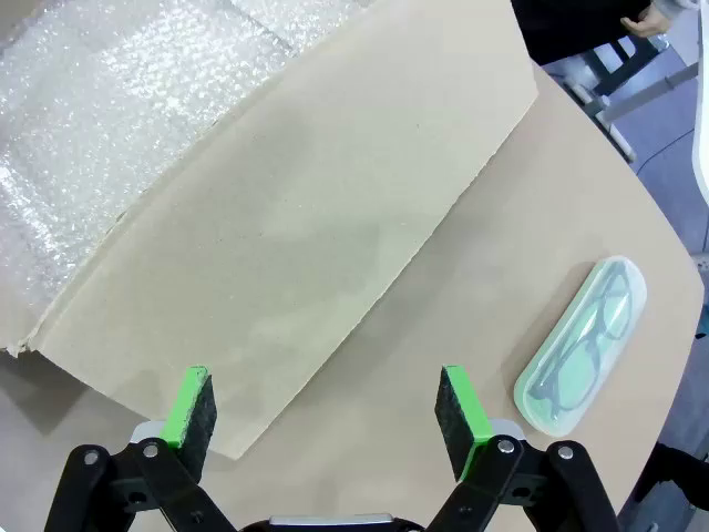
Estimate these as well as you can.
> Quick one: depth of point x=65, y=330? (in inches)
About 4.9 in from the camera.
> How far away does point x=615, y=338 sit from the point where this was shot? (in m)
Somewhere near 0.270 m.
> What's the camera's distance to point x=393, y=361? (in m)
Close to 0.252 m.
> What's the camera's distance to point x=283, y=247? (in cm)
17.7 cm from the camera.
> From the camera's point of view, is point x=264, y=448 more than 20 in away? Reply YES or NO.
NO
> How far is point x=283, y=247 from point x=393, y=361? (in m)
I'd say 0.117 m.
